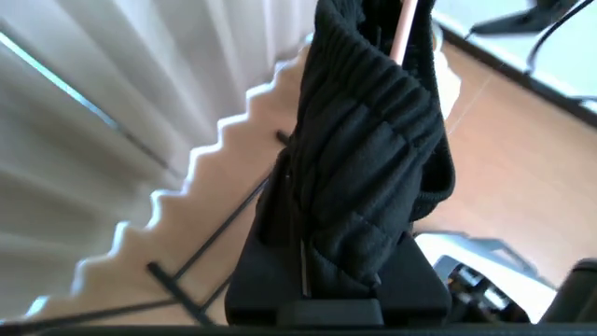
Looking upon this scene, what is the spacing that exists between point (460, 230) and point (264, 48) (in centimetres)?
112.0

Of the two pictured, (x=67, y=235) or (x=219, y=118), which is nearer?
(x=67, y=235)

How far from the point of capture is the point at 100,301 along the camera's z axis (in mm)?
1199

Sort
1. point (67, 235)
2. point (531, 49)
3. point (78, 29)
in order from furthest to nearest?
1. point (531, 49)
2. point (67, 235)
3. point (78, 29)

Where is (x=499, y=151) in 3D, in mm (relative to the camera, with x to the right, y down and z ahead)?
(922, -80, 1356)

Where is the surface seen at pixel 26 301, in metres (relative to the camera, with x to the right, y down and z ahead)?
(-0.946, 0.467, 1.068)

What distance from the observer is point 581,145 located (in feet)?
4.42

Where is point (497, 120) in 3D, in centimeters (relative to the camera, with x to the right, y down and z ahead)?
(95.1, -22.8, 141.2)

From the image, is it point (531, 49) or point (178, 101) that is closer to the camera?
point (178, 101)

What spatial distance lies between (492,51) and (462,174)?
648mm

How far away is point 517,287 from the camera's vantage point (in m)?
0.91

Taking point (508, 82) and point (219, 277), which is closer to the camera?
point (219, 277)

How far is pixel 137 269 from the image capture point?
1237 mm

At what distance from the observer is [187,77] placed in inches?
41.01

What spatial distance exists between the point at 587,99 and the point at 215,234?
5.606 feet

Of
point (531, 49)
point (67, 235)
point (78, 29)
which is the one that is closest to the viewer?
point (78, 29)

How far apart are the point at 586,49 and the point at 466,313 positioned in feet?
3.75

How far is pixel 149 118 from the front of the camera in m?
1.02

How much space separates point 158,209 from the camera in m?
1.32

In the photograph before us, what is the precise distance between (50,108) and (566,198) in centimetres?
182.4

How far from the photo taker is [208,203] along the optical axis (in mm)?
1326

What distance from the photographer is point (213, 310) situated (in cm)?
114.9

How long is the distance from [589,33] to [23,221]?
6.602ft
